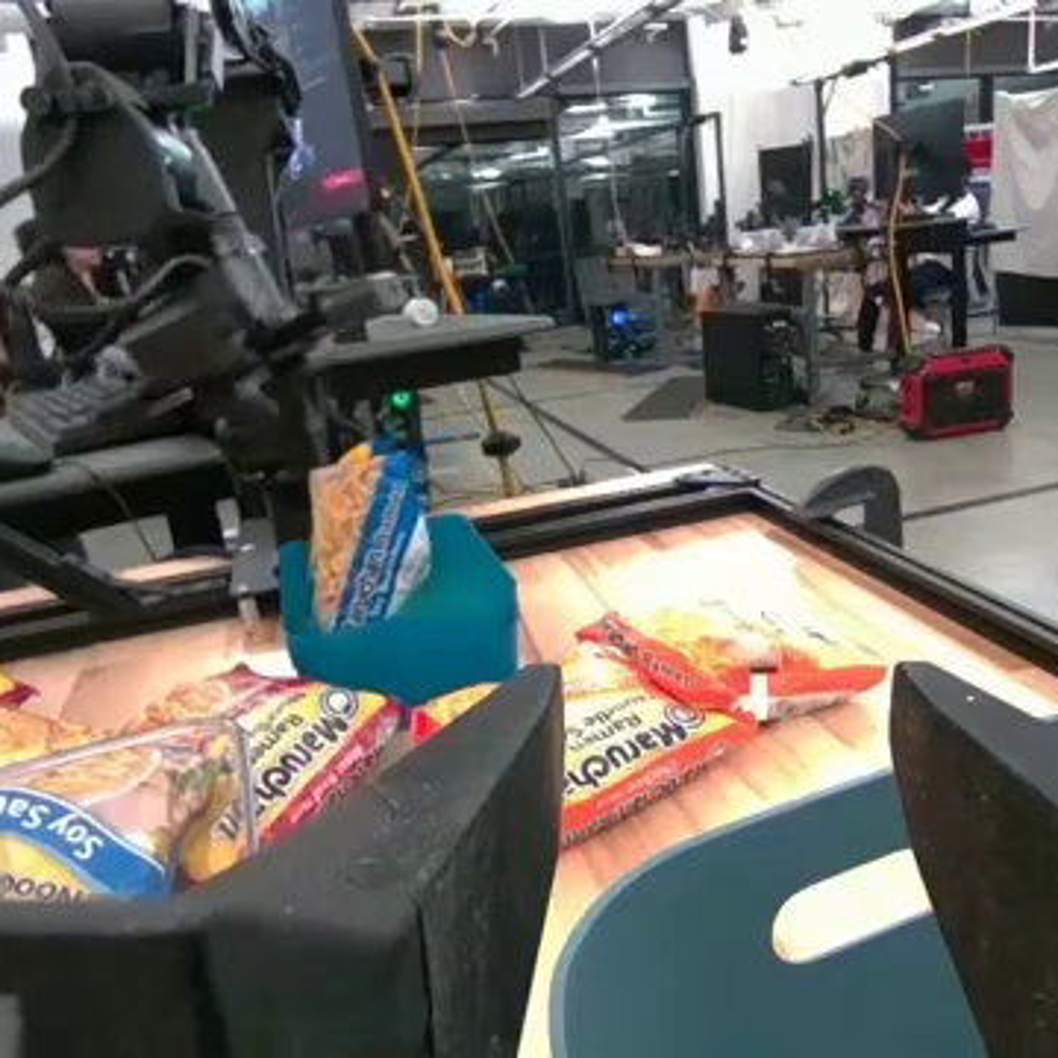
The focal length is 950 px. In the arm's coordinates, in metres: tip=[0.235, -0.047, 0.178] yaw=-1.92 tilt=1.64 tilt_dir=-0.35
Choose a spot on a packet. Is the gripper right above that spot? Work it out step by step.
Packet: at (368, 530)
Spot straight below the gripper: below the image
Offset right in the image ≈ -0.164 m
Offset up in the image ≈ 0.366 m
Image right, in the arm's axes = (cos(yaw), sin(yaw)) = (cos(-1.92), sin(-1.92)) = (-0.342, -0.940)
Image up, in the arm's axes = (-sin(yaw), cos(yaw)) = (0.940, -0.342)
Move = offset right · image right + offset up · image up = -0.164 · (-0.342, -0.940) + 0.366 · (0.940, -0.342) = (0.400, 0.029) m
New position = tip + move = (0.235, -0.047) + (0.400, 0.029) = (0.635, -0.018) m
Length of the move = √(0.400² + 0.029²) = 0.401 m
Lined up (within 0.02 m)? 0.401 ≥ 0.02, so no
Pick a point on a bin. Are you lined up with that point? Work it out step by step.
Bin: at (407, 630)
Spot straight below the gripper: below the image
Offset right in the image ≈ -0.151 m
Offset up in the image ≈ 0.359 m
Image right, in the arm's axes = (cos(yaw), sin(yaw)) = (cos(-1.92), sin(-1.92)) = (-0.342, -0.940)
Image up, in the arm's axes = (-sin(yaw), cos(yaw)) = (0.940, -0.342)
Move = offset right · image right + offset up · image up = -0.151 · (-0.342, -0.940) + 0.359 · (0.940, -0.342) = (0.389, 0.019) m
New position = tip + move = (0.235, -0.047) + (0.389, 0.019) = (0.624, -0.028) m
Length of the move = √(0.389² + 0.019²) = 0.389 m
Lined up (within 0.02 m)? 0.389 ≥ 0.02, so no
